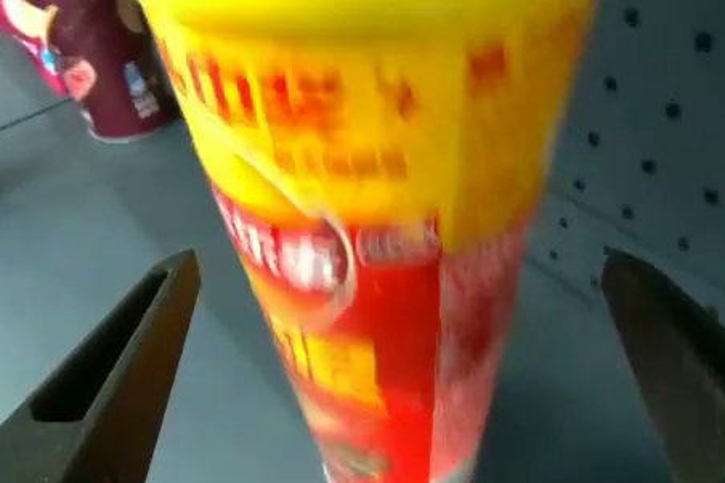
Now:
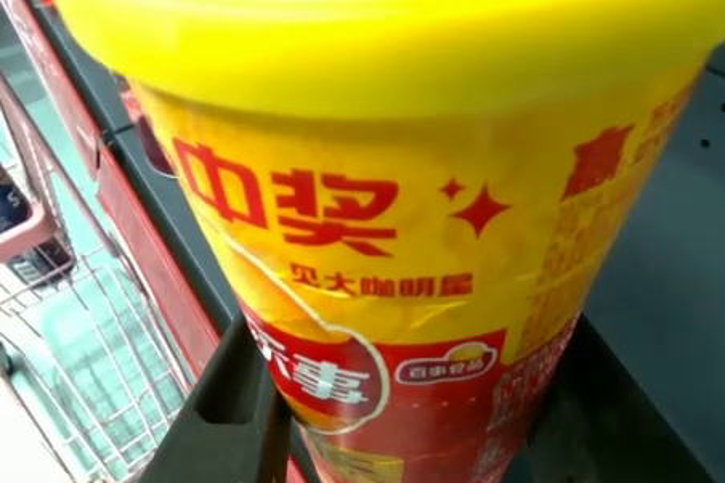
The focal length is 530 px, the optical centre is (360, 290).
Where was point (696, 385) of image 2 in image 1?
hidden
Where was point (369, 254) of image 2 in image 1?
moved
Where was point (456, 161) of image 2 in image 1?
moved
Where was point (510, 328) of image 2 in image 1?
on the gripper
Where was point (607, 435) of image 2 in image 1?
on the gripper
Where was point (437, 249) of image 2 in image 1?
moved
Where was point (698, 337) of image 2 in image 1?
hidden
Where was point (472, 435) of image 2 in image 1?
on the gripper
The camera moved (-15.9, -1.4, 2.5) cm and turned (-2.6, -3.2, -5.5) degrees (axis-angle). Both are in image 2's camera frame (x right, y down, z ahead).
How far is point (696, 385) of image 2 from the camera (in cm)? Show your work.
Same point in image 1: hidden, so can't triangulate
Depth ≈ 23.7 cm
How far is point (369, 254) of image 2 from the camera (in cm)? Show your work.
Same point in image 1: it moved, so can't triangulate
Depth ≈ 5.3 cm
